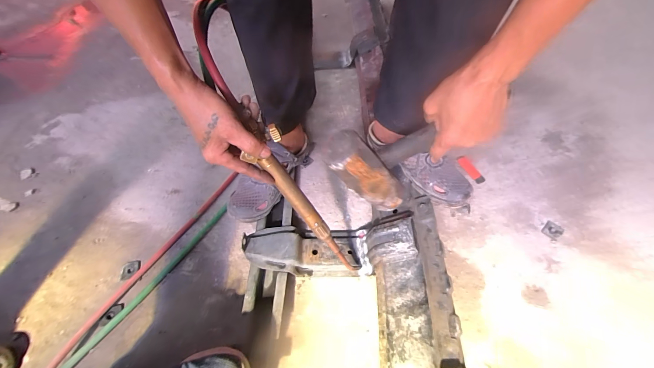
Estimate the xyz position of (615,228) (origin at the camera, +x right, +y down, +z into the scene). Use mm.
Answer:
(596, 93, 590)

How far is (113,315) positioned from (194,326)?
0.150m

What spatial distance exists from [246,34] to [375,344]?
566 millimetres

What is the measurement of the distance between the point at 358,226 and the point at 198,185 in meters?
0.397

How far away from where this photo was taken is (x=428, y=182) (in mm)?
544

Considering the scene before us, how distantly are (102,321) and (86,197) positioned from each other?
30.7cm

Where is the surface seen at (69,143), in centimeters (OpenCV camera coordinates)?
(-69.2, -10.9, 76.7)

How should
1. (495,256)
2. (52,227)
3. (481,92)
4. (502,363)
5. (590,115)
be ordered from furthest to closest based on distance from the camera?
(590,115), (52,227), (495,256), (502,363), (481,92)

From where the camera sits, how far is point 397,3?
0.420 m

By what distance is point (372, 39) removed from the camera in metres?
0.856

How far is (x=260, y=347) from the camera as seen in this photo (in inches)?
18.07

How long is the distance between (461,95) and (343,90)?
0.565 metres

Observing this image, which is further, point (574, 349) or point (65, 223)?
point (65, 223)

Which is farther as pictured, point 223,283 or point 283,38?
point 223,283

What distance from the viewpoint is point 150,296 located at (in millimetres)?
549

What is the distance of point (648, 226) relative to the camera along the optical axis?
0.586 metres

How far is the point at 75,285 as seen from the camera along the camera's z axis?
0.562m

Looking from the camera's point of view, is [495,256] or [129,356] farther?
[495,256]

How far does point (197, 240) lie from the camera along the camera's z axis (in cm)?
60.9

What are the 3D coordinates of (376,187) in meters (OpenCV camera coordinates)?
(0.071, 0.005, 0.411)

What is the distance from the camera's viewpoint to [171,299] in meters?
0.552

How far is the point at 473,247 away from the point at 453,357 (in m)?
0.254

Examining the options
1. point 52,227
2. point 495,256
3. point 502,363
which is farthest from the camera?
point 52,227
